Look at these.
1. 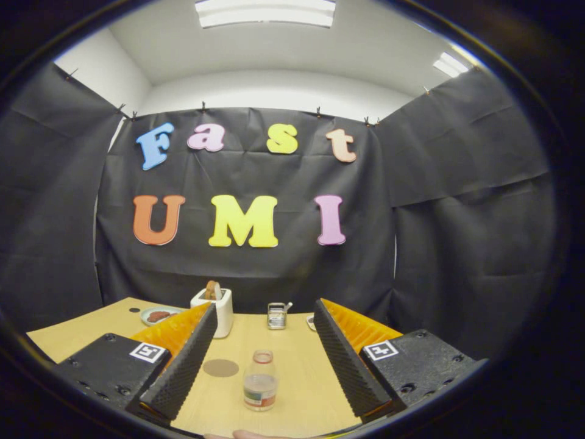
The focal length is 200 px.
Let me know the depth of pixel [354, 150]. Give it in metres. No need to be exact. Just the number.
1.2
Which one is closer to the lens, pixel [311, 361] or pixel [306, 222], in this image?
pixel [311, 361]
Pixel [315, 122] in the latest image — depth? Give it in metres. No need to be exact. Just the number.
1.2
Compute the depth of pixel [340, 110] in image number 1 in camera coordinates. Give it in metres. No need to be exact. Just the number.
1.4
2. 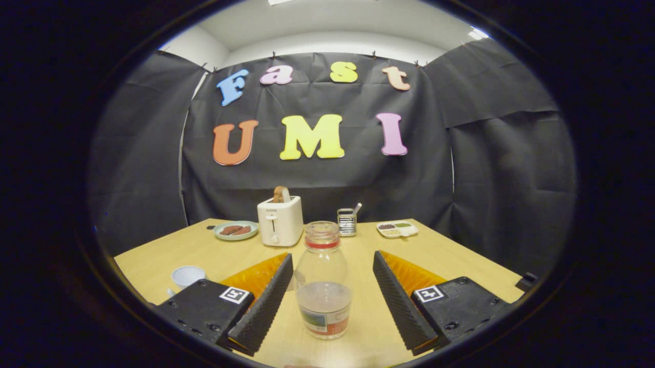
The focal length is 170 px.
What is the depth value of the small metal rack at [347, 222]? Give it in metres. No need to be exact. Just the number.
0.6
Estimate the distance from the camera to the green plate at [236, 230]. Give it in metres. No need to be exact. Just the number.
0.6
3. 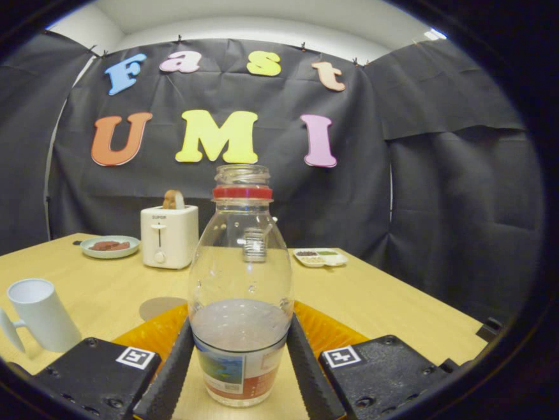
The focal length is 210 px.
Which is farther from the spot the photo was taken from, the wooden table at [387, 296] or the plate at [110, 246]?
plate
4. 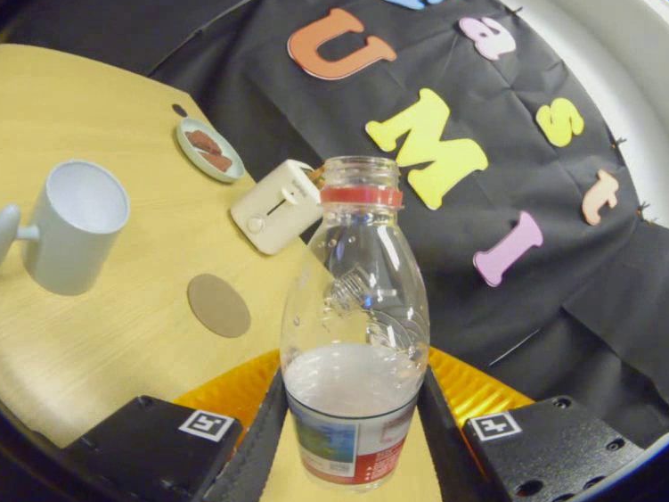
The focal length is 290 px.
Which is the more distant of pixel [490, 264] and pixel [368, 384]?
pixel [490, 264]
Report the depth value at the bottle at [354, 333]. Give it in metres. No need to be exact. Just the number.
0.1
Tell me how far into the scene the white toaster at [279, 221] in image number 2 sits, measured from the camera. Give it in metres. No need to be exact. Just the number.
0.5
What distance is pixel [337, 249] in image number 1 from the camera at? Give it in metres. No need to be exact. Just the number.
1.0
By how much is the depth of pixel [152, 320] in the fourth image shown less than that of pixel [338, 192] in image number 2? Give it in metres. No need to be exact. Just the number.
0.6
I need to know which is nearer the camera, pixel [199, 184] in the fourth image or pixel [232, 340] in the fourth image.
pixel [232, 340] in the fourth image
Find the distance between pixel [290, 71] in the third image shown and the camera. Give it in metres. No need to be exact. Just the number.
0.9
